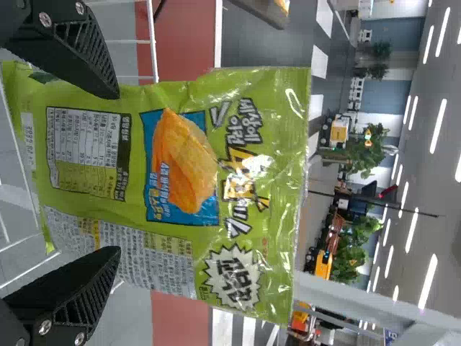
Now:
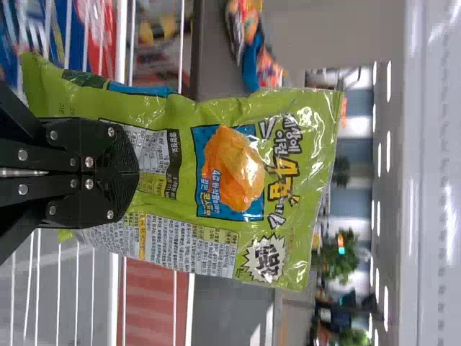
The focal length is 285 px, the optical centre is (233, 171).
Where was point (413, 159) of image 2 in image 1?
out of view
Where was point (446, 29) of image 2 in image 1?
out of view
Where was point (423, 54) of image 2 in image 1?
out of view
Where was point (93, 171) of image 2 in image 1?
moved
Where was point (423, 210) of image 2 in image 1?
out of view
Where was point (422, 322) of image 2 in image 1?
out of view
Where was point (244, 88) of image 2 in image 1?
out of view
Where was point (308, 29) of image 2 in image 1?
out of view
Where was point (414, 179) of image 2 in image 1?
out of view
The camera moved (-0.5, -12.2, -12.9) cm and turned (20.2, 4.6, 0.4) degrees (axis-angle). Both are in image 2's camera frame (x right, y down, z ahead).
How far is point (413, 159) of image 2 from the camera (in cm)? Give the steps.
In image 1: out of view, so can't triangulate
Estimated depth ≈ 25.3 cm
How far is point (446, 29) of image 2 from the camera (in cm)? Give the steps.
In image 1: out of view, so can't triangulate
Estimated depth ≈ 24.6 cm
